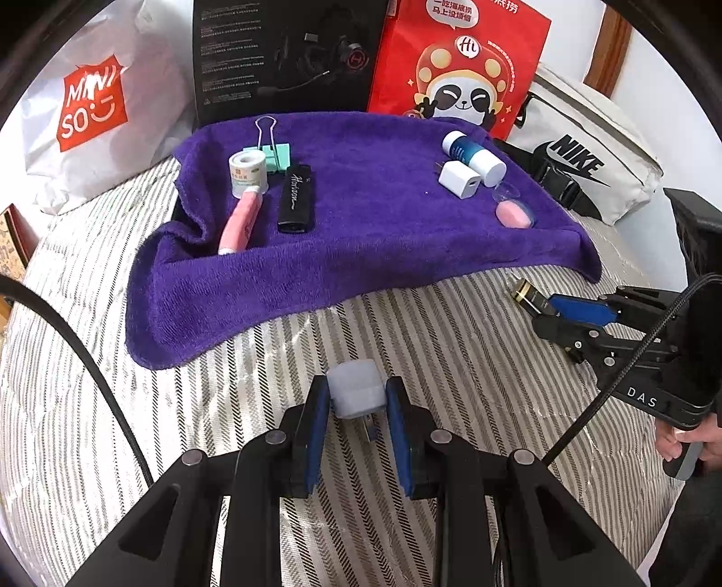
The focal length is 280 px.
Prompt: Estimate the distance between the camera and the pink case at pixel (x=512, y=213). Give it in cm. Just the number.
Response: 20.9

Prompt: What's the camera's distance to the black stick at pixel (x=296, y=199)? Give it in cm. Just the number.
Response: 17.8

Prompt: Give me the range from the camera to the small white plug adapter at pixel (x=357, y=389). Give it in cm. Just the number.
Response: 10.9

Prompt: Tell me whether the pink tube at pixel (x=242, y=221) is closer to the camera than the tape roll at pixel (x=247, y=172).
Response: Yes

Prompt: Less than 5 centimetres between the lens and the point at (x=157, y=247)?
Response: No

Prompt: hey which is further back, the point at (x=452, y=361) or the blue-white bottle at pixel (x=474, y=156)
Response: blue-white bottle at pixel (x=474, y=156)

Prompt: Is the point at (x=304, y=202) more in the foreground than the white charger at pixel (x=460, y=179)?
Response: Yes

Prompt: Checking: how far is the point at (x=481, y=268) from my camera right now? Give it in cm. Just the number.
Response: 18.3

